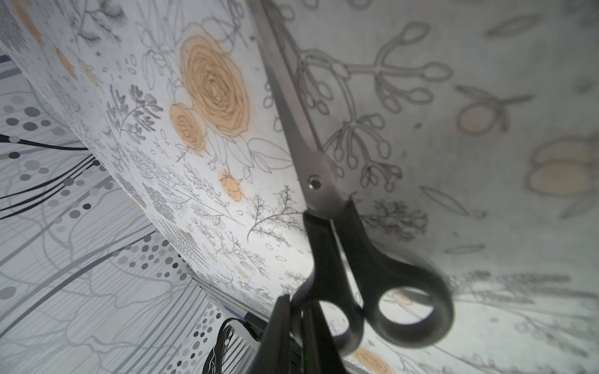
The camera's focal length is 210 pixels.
What depth would a depth sensor at the camera report for pixel 504,260? No need to be exact. Write numbers in words.

Six centimetres.

Pixel 178,227 is how far from the camera? No need to be exact. Write numbers in words.

Twenty-eight centimetres.

What's the depth of pixel 107,231 in this frame? No need to be exact. Write numbers in words.

Thirty-eight centimetres.

Is pixel 284,130 at a shallower depth than pixel 60,131?

Yes.

Give the depth of pixel 451,308 relative to the camera. No need to be exact. Write numbers in words.

Eight centimetres.

